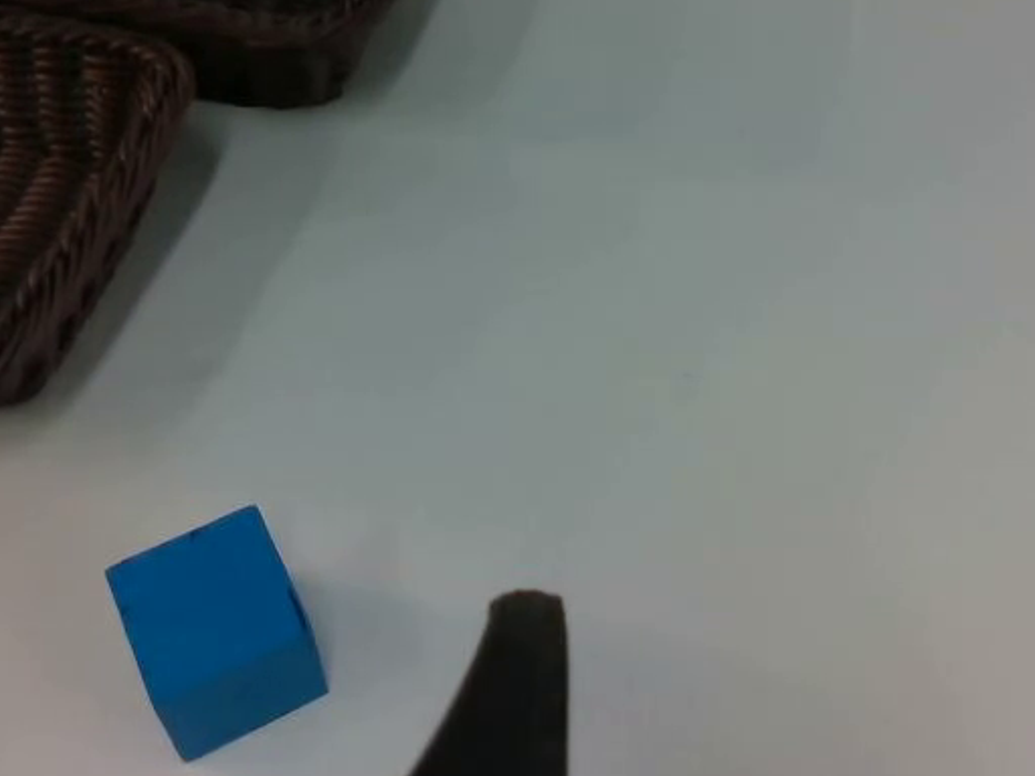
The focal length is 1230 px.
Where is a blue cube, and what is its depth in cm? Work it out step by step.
Pixel: (217, 631)
Edge pixels: (175, 538), (259, 727)
Size in pixels = sqrt((259 - 175)^2 + (727 - 538)^2) = 207 px
Real size ≈ 6.6 cm
Distance = focal length * real size / size in pixels = 1230 * 6.6 / 207 = 39.2 cm
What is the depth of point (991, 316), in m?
0.51
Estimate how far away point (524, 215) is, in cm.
54.7
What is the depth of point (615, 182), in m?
0.56
